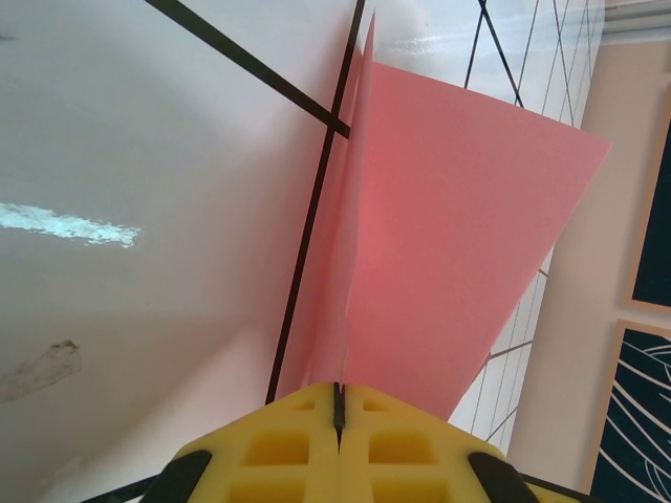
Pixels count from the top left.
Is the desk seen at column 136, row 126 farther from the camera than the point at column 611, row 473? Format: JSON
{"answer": false}

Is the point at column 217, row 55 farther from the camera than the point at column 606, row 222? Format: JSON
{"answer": false}

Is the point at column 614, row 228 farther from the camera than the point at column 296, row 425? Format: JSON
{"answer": true}

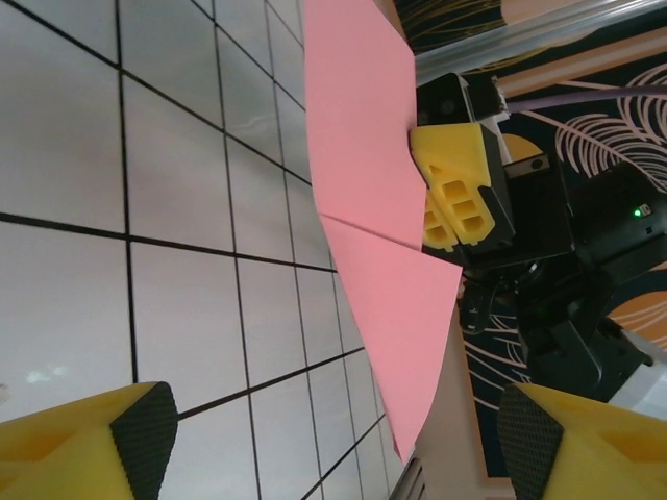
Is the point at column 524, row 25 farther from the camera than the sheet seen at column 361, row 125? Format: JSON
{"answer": true}

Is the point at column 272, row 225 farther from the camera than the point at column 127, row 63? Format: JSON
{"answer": true}

